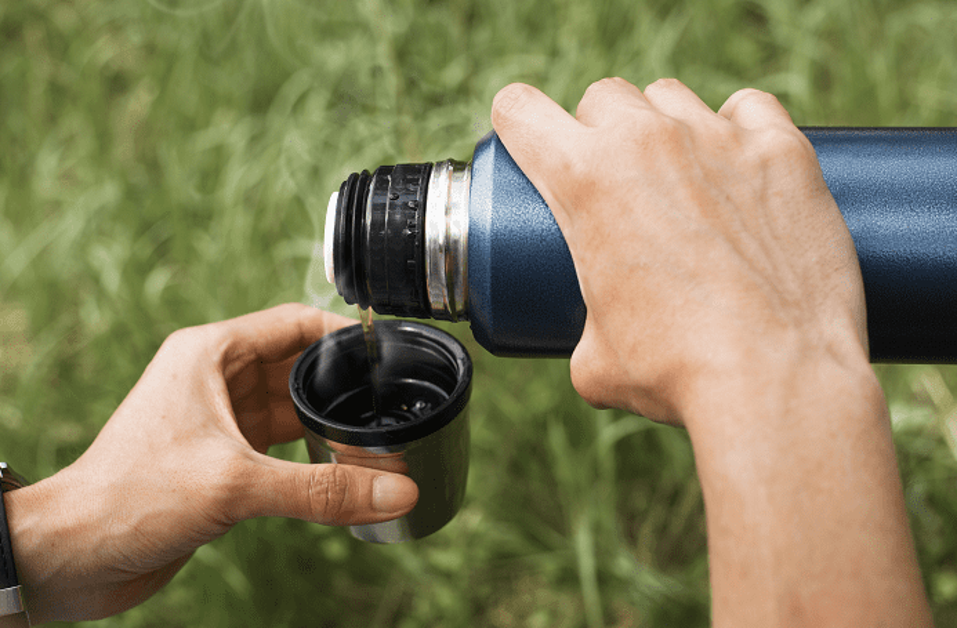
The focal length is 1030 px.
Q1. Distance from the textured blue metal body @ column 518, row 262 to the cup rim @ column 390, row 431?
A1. The real-world distance between the cup rim @ column 390, row 431 and the textured blue metal body @ column 518, row 262 is approximately 7.8 centimetres.

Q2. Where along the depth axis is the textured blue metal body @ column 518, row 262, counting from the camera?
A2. The textured blue metal body @ column 518, row 262 sits 31.8 centimetres from the camera.

